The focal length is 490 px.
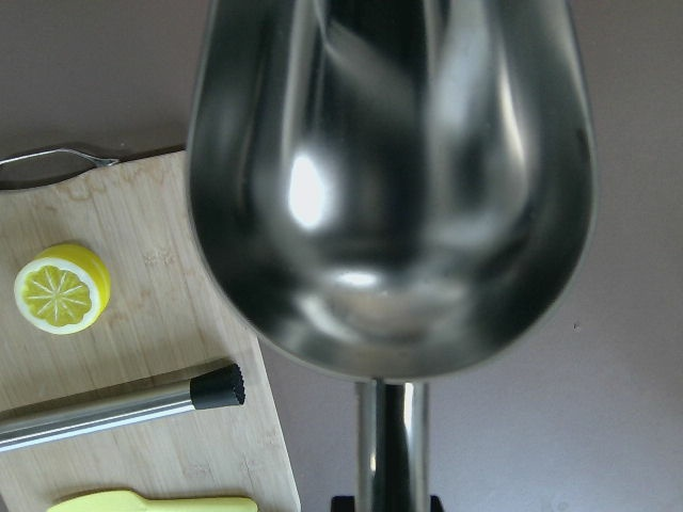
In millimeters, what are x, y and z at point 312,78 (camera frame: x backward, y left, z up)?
(-109, 7, 39)

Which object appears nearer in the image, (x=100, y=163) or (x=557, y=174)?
(x=557, y=174)

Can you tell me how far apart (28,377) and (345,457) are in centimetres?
26.9

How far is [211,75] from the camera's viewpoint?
110 mm

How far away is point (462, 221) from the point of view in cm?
10.6

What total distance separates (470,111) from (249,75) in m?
0.050

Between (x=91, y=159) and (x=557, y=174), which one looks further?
(x=91, y=159)

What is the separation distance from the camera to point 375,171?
0.355 ft

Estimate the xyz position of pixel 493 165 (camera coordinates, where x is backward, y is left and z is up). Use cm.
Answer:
(-10.8, -3.3, 1.9)

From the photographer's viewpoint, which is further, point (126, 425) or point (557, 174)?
point (126, 425)

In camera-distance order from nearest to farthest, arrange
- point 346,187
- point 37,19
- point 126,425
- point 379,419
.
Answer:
1. point 379,419
2. point 346,187
3. point 37,19
4. point 126,425

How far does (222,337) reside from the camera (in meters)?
0.388

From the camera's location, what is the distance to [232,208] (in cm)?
10.7

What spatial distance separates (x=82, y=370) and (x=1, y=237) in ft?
0.379

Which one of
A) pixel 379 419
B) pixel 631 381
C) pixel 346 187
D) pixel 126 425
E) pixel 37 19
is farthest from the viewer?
pixel 631 381

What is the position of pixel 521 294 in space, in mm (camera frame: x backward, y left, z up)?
(-105, -38, -9)

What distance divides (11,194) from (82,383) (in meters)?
0.152

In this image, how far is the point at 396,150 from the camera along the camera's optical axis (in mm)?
109

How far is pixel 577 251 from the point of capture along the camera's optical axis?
4.35 inches

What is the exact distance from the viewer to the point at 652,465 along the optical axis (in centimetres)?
47.7

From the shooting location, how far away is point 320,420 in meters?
0.433

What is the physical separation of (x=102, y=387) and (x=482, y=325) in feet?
1.218

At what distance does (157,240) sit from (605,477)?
1.526 ft
